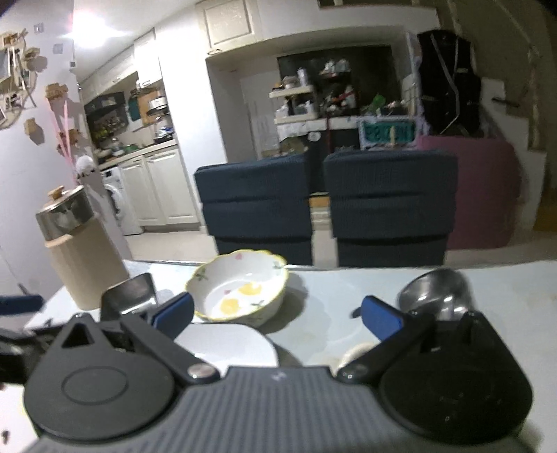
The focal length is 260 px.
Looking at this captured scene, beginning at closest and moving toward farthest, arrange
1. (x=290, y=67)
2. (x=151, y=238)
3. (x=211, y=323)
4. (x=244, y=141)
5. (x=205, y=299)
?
1. (x=211, y=323)
2. (x=205, y=299)
3. (x=290, y=67)
4. (x=244, y=141)
5. (x=151, y=238)

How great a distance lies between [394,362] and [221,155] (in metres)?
1.98

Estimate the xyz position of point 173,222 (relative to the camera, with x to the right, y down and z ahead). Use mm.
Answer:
(-1025, -149, 2364)

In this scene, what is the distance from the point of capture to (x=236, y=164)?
2.490ft

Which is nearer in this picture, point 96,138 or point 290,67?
point 290,67

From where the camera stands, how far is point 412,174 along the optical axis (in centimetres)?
60.3

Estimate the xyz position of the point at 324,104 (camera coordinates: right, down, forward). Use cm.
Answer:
(32.5, -93.2, 161.9)

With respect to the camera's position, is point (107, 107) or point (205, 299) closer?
point (205, 299)

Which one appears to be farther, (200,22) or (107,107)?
(107,107)

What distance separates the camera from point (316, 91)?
5.317 feet

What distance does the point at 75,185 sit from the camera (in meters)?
0.79

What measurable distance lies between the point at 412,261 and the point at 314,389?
795 mm

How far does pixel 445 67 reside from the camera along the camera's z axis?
1068 millimetres

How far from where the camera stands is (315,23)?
1184 mm

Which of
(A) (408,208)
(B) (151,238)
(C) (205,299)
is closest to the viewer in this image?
(C) (205,299)

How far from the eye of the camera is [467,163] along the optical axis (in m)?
1.20

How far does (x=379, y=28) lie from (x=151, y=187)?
229.0cm

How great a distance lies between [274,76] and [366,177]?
1.72m

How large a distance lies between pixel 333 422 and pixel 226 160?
1.98m

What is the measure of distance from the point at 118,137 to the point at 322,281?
3.23 m

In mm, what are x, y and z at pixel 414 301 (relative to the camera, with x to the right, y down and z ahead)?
(167, 78, 280)

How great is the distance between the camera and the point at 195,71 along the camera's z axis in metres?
1.55

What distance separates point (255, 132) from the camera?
216.0cm
